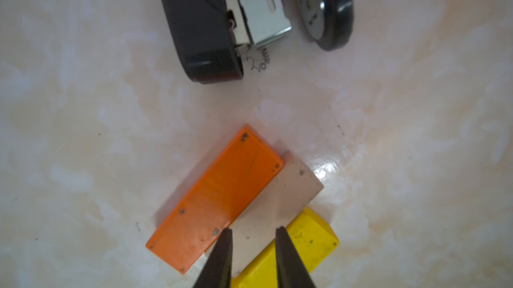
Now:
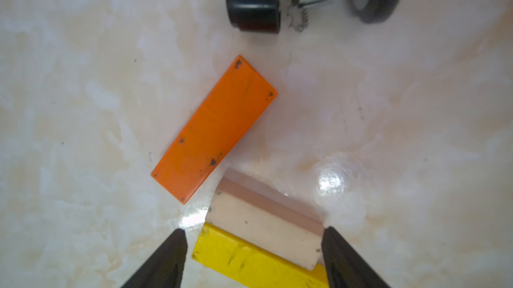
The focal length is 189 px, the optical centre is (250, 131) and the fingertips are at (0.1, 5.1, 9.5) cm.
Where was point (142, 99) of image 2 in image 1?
[116, 170]
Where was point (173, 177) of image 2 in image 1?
[172, 248]
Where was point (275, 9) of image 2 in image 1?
[234, 59]
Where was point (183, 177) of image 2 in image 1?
[184, 247]
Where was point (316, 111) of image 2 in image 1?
[298, 138]
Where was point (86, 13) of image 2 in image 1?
[32, 98]
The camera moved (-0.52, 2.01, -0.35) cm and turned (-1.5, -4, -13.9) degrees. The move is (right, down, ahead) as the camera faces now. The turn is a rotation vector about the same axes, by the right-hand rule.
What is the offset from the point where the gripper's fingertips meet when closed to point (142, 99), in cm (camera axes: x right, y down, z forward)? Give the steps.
Match in image 1: (116, 170)
Lens distortion: small, but non-square pixels can throw off triangulation
Depth ≈ 12.5 cm
Right of the camera = (x − centre x) × depth ÷ focal length = (142 − 250) × 12.5 ÷ 189 = -7.1 cm
Down from the camera = (y − centre y) × depth ÷ focal length = (99 − 131) × 12.5 ÷ 189 = -2.1 cm
Offset = (right, down, depth) − fingertips = (-7.1, -2.1, 12.5) − (0.1, 5.1, 9.5) = (-7.2, -7.2, 3.0) cm
Between the fingers? no
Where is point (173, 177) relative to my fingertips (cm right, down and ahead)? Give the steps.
Match in image 1: (172, 248)
Lens distortion: small, but non-square pixels can throw off triangulation
Depth ≈ 11.8 cm
Right of the camera ≈ -4.9 cm
Down from the camera ≈ 2.7 cm
Offset = (right, down, depth) − fingertips = (-4.9, 2.7, 11.8) − (0.1, 5.1, 9.5) = (-5.0, -2.4, 2.3) cm
Between the fingers? no
